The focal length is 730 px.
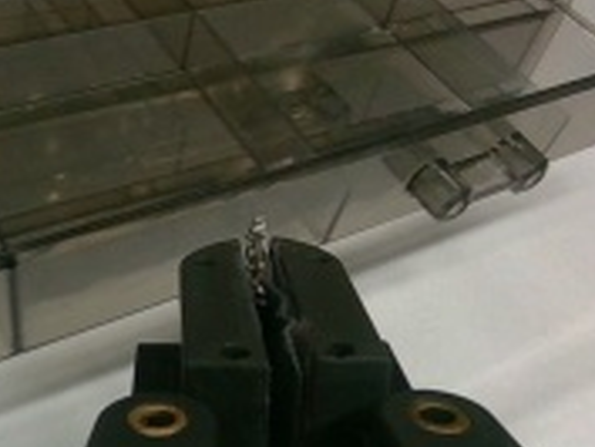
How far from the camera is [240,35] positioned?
20.4cm

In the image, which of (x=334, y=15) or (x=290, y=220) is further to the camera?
(x=334, y=15)

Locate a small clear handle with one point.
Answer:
(479,176)

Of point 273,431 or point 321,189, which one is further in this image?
point 321,189

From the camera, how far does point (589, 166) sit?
0.344 meters

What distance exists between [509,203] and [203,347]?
0.250 meters

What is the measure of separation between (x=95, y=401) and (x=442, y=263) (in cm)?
13.8

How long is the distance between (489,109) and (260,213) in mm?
61

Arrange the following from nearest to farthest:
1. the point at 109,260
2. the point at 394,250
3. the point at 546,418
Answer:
the point at 109,260 → the point at 546,418 → the point at 394,250

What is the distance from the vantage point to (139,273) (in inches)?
5.16

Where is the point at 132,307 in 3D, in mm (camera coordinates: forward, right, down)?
(139, -32, 16)

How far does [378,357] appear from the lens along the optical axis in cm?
8.1

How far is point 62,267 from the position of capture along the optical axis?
116mm

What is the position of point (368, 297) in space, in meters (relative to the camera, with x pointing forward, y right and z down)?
(0.259, 0.023, 0.026)

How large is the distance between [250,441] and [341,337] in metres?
0.016

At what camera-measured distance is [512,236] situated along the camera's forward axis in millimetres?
298

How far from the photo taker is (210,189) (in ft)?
0.406

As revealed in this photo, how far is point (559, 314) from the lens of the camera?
0.903 feet
